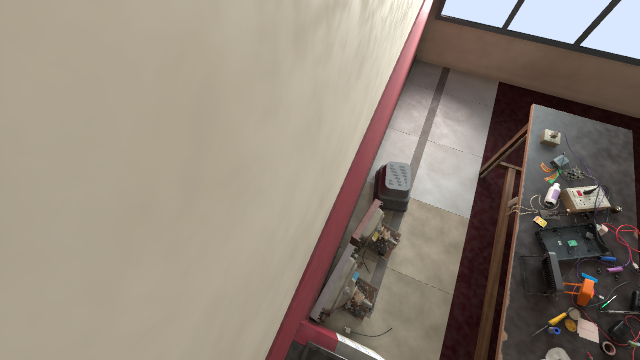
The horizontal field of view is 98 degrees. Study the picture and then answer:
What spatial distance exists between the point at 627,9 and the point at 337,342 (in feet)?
9.56

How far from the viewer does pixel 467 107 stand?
2644 mm

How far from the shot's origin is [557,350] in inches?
44.71

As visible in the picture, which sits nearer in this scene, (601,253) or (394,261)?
(601,253)

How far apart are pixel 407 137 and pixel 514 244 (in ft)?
4.54

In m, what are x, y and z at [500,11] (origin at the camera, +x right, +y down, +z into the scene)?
(1.469, -1.372, 2.259)

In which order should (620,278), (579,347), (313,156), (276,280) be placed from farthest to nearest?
(620,278)
(579,347)
(276,280)
(313,156)

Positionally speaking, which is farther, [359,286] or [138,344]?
[359,286]

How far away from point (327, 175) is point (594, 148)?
68.07 inches

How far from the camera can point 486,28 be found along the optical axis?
7.817 feet

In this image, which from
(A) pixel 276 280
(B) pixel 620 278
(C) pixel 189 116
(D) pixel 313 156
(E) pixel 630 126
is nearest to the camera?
(C) pixel 189 116

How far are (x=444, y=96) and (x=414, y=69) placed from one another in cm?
44.0

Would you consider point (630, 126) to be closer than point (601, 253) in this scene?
No

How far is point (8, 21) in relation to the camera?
9.1 cm

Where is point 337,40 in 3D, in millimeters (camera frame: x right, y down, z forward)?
(26, -206, 409)

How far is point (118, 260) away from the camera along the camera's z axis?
0.17 metres

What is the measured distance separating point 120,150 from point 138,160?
0.01 meters

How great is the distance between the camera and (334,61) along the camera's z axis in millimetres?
431

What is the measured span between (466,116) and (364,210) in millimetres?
1369

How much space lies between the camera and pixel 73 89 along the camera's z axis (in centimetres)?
11.5

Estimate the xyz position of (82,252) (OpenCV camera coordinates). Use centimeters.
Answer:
(-12.4, 3.8, 14.5)

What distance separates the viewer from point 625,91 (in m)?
2.39

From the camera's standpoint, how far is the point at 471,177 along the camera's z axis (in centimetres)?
232.2
